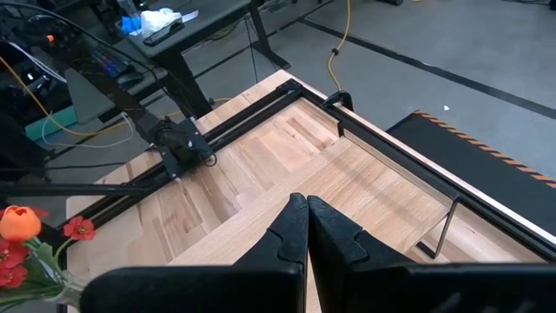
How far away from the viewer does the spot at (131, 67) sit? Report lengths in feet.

Depth: 3.5 ft.

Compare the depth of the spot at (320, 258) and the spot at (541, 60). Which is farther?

The spot at (541, 60), I'd say.

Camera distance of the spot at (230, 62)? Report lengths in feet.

9.8 ft or so.

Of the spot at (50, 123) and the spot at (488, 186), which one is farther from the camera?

My answer is the spot at (50, 123).

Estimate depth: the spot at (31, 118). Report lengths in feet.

Its depth is about 9.6 ft.

